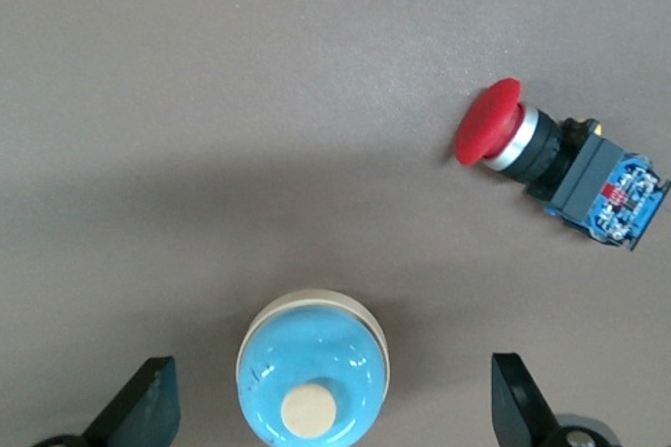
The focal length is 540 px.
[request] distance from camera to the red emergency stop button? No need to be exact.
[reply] About 19 cm
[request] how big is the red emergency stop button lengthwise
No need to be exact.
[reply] About 3 cm
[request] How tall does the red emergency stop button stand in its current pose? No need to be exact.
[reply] About 3 cm
